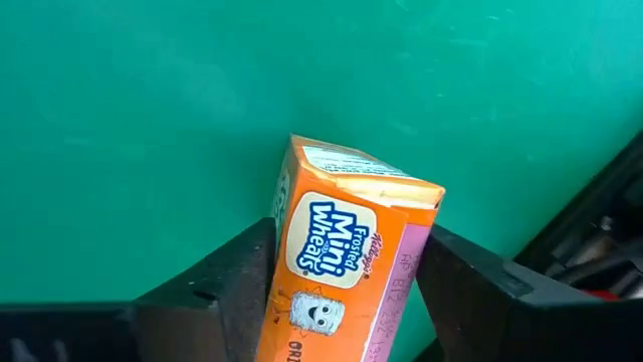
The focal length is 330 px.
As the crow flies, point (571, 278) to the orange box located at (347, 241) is 22.1 centimeters.
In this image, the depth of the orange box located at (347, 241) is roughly 8.4 centimeters.
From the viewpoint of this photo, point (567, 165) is 22.1 centimeters away.
